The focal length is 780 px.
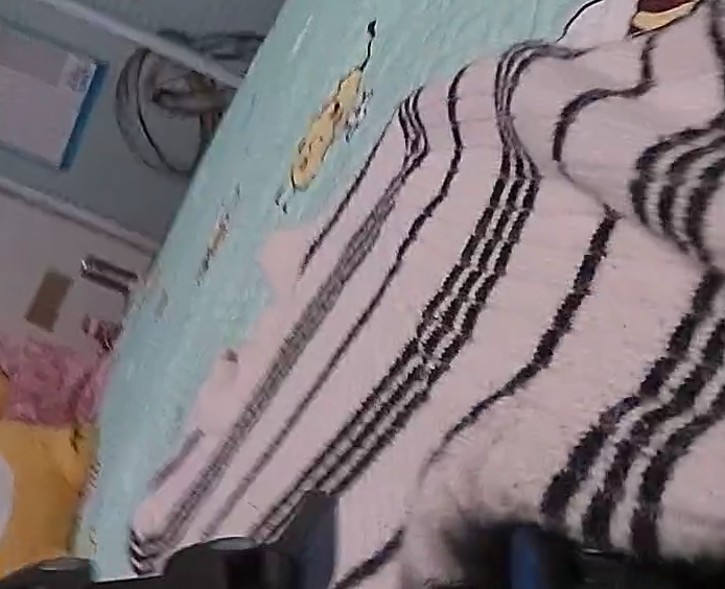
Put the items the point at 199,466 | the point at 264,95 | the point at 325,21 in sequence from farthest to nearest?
1. the point at 264,95
2. the point at 325,21
3. the point at 199,466

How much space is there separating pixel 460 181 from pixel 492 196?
0.079 ft

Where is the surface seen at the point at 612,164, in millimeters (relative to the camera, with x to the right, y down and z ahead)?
(45, -24, 135)

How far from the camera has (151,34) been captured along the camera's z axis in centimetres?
214.0

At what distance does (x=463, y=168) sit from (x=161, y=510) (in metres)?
0.323

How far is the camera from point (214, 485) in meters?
0.363

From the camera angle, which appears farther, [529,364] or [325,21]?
[325,21]

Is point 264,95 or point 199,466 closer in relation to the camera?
point 199,466

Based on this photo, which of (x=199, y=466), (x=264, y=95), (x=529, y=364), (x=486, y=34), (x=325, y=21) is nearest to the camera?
(x=529, y=364)

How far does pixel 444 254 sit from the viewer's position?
21.3 centimetres

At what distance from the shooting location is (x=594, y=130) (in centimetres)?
14.4

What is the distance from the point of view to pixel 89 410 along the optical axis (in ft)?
5.449

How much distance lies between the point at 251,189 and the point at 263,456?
433 millimetres

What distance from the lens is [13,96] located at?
7.303 ft

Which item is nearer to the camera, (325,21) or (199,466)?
(199,466)

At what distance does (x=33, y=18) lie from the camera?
2.078 m

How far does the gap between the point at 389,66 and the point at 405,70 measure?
0.035m

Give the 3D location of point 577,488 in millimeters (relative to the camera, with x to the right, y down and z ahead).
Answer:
(30, 27, 104)

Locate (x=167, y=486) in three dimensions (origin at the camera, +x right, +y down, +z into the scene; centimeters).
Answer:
(-12.0, 11.5, 45.7)

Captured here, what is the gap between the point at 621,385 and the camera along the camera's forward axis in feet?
0.363

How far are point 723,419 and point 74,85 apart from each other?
241.2 cm

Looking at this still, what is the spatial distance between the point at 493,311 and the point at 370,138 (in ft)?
0.786

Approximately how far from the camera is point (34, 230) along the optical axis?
93.26 inches
